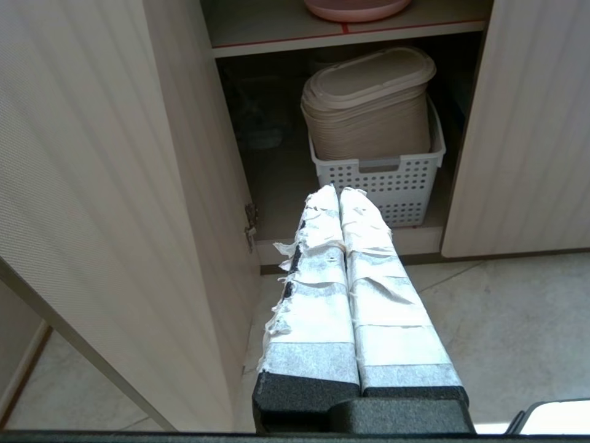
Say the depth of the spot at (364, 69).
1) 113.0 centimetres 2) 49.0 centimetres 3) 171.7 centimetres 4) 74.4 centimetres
4)
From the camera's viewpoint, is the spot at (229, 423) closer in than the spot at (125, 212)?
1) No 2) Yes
1)
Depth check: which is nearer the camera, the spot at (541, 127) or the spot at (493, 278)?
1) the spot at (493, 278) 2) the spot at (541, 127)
2)
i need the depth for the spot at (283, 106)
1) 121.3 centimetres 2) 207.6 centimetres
1)
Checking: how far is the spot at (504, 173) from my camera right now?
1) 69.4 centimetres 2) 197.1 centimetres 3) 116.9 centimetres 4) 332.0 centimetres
1)
